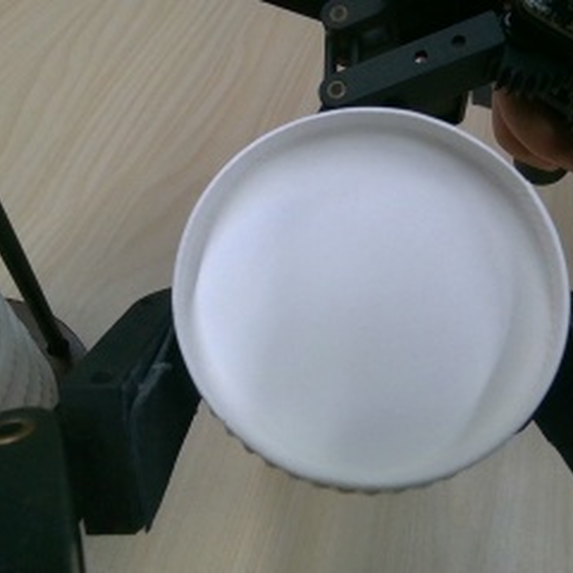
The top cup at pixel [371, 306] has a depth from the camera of 7.8 cm.
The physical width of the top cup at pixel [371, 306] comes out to 5.8 cm.
